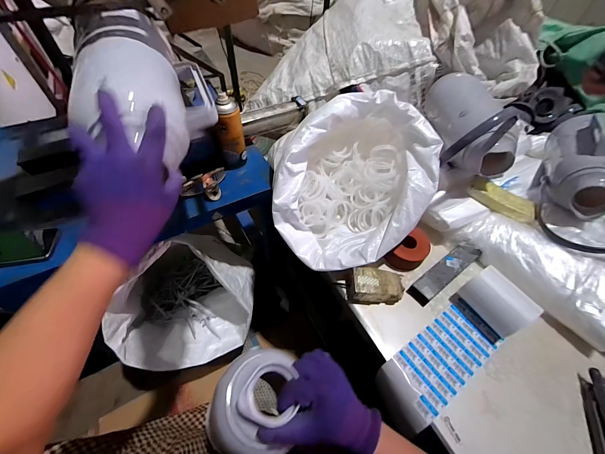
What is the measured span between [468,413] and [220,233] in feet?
3.930

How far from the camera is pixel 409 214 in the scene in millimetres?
560

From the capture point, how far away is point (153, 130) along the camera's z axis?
1.074 ft

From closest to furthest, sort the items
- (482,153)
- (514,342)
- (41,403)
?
1. (41,403)
2. (514,342)
3. (482,153)

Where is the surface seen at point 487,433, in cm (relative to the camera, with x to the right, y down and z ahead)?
(31.3, 35.0, 46.3)

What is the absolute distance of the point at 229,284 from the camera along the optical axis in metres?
0.756

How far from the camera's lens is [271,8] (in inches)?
90.03

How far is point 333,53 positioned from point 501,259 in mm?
757

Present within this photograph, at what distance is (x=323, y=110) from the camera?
0.579 meters

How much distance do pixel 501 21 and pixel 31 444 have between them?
1.640 meters

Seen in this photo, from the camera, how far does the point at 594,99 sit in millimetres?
1187

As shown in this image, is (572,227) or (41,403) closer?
(41,403)

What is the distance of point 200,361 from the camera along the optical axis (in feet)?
2.564

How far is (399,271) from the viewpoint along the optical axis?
62.9 centimetres

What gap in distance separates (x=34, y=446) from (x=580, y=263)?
2.842 feet

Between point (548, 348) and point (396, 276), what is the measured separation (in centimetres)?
31.1

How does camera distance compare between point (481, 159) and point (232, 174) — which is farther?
point (232, 174)

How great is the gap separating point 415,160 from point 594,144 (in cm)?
38.1

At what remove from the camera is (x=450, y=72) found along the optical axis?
79.6cm

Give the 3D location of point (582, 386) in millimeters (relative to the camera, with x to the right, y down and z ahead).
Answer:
(509, 291, 498)

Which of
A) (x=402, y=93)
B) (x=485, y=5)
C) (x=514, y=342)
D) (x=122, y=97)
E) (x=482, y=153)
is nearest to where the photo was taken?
(x=122, y=97)

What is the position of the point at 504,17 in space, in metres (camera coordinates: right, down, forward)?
(0.785, -0.814, 1.065)

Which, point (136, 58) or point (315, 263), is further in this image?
point (315, 263)
